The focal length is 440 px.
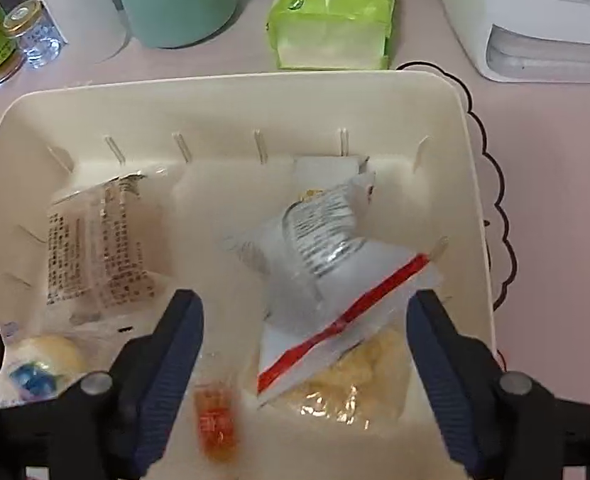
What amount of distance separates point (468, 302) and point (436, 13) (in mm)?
307

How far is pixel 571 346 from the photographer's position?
243 mm

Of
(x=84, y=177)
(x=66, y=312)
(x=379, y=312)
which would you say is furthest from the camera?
(x=84, y=177)

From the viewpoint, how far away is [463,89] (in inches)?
12.98

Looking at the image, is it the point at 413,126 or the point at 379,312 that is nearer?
the point at 379,312

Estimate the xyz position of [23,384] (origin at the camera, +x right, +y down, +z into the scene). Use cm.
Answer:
(-16.8, 9.5, 22.2)

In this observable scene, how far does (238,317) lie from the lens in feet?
0.90

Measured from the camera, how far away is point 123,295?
9.74 inches

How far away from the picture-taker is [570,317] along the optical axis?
0.25 meters

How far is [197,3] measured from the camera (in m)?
0.34

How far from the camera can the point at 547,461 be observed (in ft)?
0.19

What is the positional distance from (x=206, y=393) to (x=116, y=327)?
0.232 feet

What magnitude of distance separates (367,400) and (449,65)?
283 mm

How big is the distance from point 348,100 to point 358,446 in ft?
0.69

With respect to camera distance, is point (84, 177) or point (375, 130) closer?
point (375, 130)

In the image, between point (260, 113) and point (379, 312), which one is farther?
point (260, 113)

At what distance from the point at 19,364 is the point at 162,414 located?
209 millimetres

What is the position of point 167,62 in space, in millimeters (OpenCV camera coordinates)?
(-124, -166, 376)

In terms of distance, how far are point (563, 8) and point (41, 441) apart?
34.4cm

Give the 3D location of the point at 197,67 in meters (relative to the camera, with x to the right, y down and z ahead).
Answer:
(-0.091, -0.157, 0.368)

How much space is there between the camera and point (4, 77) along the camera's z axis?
1.301ft

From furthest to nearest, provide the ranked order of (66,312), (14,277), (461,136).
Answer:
1. (14,277)
2. (66,312)
3. (461,136)

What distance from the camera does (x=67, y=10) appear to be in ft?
1.07
